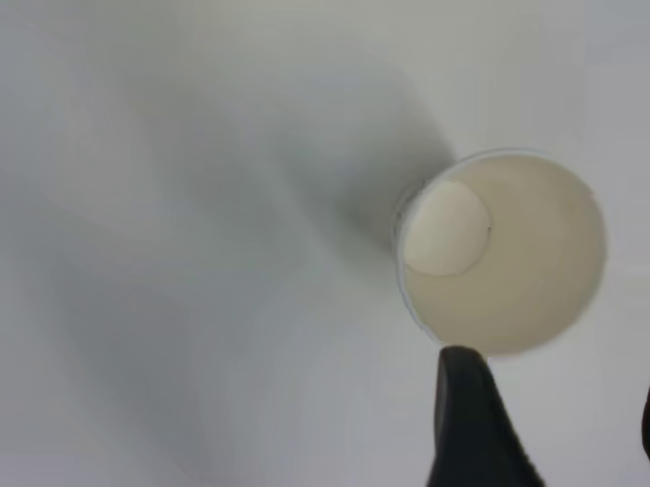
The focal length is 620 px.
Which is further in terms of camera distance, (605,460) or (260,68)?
(605,460)

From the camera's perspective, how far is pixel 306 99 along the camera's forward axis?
0.368m

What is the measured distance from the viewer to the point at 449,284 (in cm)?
35.8

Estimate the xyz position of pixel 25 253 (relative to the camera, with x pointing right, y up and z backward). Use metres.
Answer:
(-0.183, -0.001, -0.377)

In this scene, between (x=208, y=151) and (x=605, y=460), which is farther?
(x=605, y=460)

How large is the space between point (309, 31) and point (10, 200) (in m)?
0.201

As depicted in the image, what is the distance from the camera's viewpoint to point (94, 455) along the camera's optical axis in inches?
15.76

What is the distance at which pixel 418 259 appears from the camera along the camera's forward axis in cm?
38.6

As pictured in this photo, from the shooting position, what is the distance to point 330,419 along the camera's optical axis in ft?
1.331

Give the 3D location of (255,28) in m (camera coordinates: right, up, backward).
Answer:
(-0.044, 0.128, -0.359)

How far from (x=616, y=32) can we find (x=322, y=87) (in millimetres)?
178

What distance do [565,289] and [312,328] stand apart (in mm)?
170

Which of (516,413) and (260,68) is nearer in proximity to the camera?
(260,68)

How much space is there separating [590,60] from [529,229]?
0.133 meters

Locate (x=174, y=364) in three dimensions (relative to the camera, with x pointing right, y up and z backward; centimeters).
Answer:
(-9.9, -7.2, -39.4)

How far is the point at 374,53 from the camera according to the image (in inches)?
14.48

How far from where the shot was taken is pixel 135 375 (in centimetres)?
39.4

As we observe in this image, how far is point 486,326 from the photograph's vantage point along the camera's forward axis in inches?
11.46

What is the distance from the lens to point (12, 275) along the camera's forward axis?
0.379 m

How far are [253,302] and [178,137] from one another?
110mm

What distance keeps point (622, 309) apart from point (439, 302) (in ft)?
0.495
